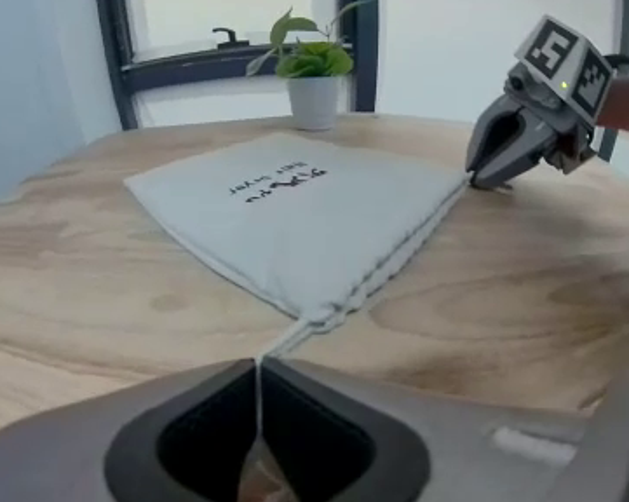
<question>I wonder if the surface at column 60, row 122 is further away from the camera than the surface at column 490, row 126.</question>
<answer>yes</answer>
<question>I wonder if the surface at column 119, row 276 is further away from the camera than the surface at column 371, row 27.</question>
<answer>no</answer>
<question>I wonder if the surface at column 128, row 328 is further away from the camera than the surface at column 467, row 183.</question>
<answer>no</answer>
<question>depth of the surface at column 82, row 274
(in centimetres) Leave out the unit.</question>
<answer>14.8</answer>
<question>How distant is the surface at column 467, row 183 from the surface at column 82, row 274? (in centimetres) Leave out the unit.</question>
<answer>39.3</answer>
